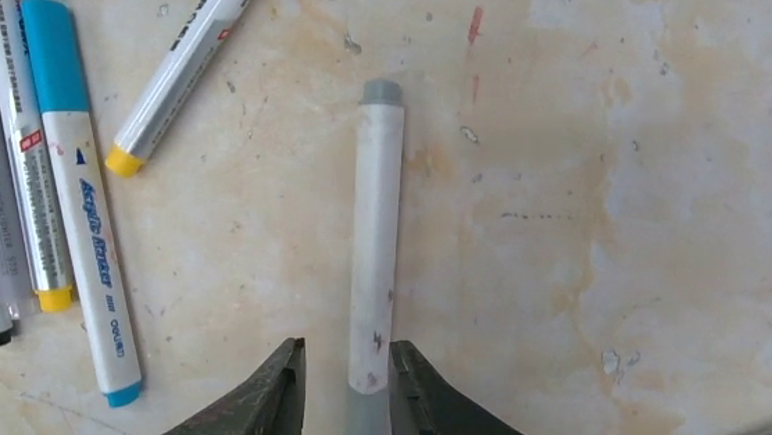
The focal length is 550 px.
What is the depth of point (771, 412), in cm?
17.7
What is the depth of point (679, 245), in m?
0.166
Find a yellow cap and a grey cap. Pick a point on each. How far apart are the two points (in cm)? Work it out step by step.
Yellow cap: at (122, 164), depth: about 15.8 cm
Grey cap: at (382, 92), depth: about 15.9 cm
Difference across the image: about 7.9 cm
Depth difference = 15.9 - 15.8 = 0.1 cm
Distance = sqrt(difference across the image^2 + depth difference^2) = sqrt(7.9^2 + 0.1^2) = 7.9 cm
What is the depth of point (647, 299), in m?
0.170
